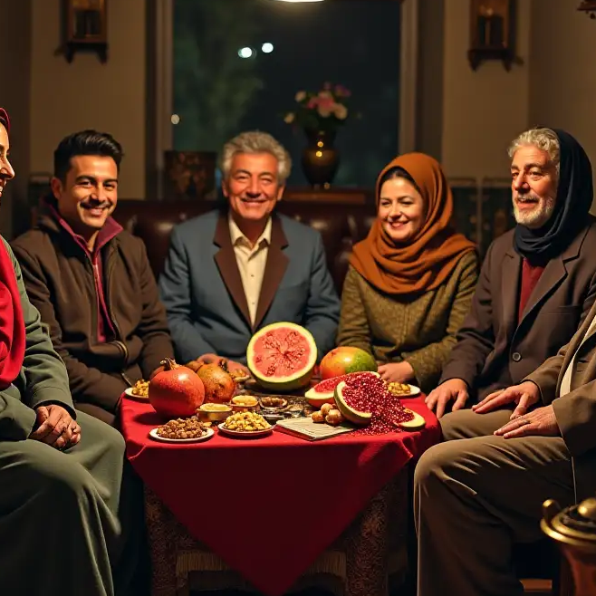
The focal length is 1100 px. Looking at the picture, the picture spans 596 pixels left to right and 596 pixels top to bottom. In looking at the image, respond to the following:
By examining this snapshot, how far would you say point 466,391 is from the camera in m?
4.28

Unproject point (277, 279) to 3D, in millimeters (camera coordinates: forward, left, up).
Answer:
(5109, 95, 86)

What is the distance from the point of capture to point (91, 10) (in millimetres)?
6562

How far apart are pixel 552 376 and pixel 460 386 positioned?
426 mm

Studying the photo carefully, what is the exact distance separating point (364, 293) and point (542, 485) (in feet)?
5.28

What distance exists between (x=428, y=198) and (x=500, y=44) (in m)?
2.27

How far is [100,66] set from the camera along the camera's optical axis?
6.73 meters

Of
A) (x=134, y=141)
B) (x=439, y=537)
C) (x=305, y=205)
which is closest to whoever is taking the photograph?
(x=439, y=537)

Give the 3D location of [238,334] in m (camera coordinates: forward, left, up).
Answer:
(5.05, 0.27, -0.17)

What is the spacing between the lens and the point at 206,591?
4.07m

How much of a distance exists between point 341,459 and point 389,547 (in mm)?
519

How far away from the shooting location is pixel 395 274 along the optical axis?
485 cm

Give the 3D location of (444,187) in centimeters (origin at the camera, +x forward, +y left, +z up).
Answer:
(491, -65, 49)

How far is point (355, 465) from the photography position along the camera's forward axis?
11.7ft

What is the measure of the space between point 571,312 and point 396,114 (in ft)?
11.4

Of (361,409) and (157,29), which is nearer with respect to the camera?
(361,409)

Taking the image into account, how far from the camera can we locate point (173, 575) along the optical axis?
149 inches

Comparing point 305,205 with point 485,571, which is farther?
point 305,205

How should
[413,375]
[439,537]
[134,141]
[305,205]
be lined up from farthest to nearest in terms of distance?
[134,141] > [305,205] > [413,375] > [439,537]

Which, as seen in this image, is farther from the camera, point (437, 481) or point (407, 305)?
point (407, 305)

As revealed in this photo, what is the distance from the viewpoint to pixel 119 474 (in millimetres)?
3707

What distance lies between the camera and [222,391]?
397 cm

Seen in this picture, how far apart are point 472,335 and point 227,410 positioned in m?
1.24
